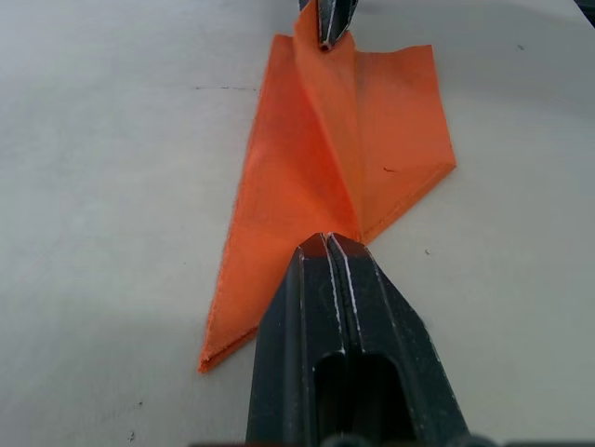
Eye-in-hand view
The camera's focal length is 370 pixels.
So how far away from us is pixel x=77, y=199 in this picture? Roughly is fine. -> roughly 11cm
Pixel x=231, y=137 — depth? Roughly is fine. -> roughly 13cm
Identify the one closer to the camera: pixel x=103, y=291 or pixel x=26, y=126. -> pixel x=103, y=291
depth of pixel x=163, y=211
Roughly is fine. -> roughly 11cm
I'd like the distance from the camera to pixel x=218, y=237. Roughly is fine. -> roughly 10cm
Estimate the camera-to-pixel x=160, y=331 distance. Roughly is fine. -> roughly 9cm
